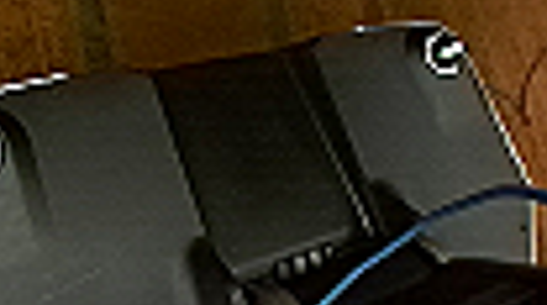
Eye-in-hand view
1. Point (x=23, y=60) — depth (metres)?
0.685 metres
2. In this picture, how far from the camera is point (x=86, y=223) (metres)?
0.409 metres
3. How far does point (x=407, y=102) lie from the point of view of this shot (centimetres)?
58.5 centimetres
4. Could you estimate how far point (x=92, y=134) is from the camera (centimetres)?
43.7 centimetres
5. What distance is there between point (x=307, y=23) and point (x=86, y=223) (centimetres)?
63.1 centimetres
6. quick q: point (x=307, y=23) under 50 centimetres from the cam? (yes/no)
no
